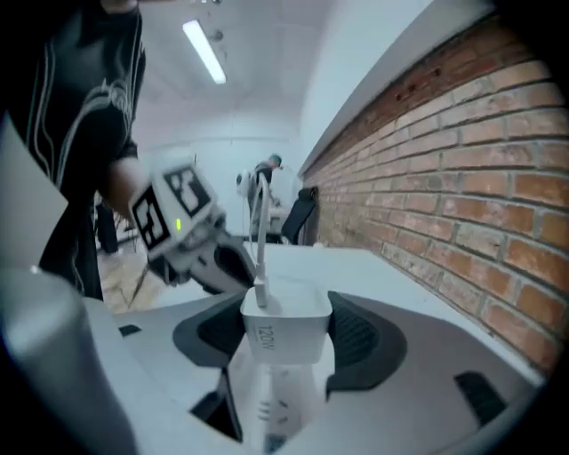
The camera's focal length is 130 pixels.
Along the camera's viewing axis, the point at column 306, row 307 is 0.08 meters out.
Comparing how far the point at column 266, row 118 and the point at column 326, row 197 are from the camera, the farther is the point at column 266, row 118.
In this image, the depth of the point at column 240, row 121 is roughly 2.41 meters.
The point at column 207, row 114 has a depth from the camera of 2.30 meters.
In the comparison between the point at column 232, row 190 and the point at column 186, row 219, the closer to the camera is the point at column 186, row 219.
